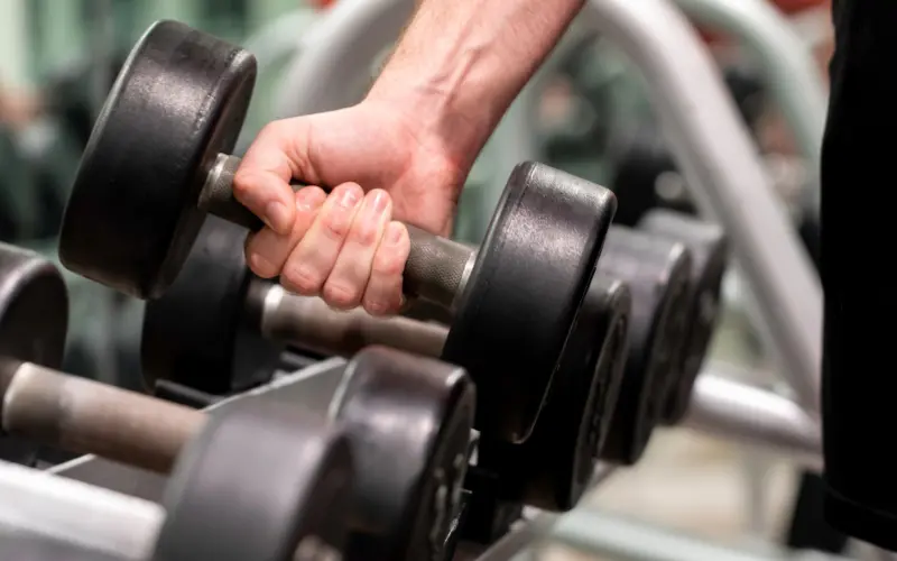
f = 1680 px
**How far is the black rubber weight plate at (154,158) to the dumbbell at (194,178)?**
2.6 centimeters

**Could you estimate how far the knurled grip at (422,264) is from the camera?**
86.2 centimeters

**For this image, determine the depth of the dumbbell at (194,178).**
83.3 centimeters

